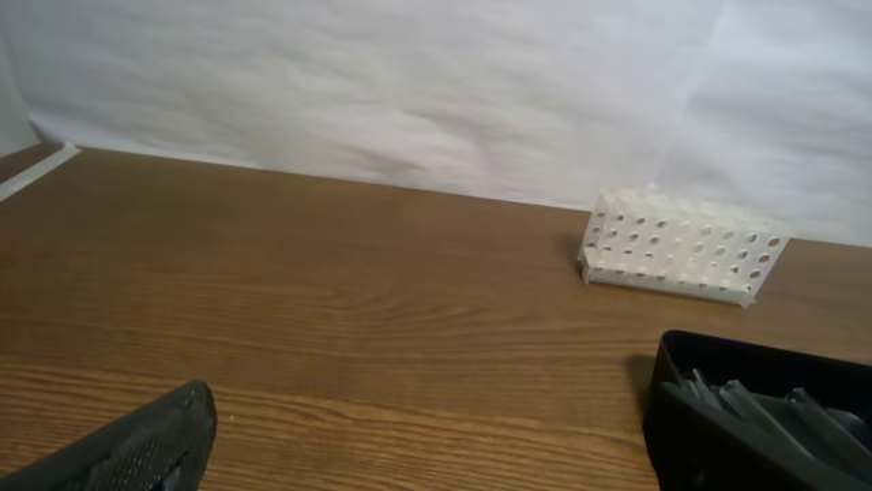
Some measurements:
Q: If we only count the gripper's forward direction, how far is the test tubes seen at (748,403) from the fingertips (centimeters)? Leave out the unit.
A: 18.8
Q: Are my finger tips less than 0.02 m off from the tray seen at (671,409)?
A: Nope.
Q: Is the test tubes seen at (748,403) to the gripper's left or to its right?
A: right
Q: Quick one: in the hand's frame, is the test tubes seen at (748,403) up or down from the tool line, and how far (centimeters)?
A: down: 17.9
